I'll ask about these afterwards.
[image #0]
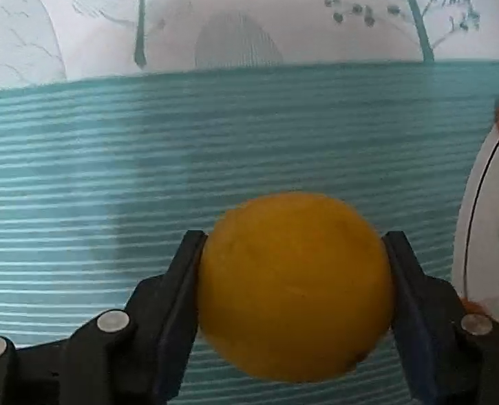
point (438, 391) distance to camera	7 cm
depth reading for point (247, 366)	10 cm
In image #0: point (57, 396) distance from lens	7 cm
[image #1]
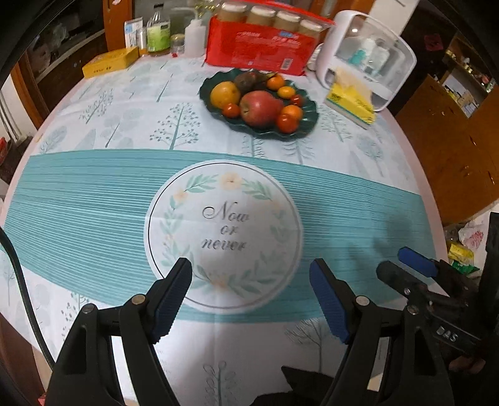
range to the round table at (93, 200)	21 cm
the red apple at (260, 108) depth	26 cm
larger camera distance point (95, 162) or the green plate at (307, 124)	the green plate at (307, 124)
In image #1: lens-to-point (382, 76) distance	35 cm
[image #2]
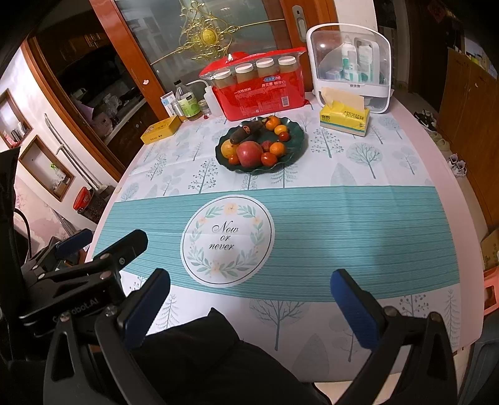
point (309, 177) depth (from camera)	40 cm
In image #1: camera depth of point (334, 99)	38 cm
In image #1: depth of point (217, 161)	27 cm
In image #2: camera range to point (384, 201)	31 cm
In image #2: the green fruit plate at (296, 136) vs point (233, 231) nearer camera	point (233, 231)
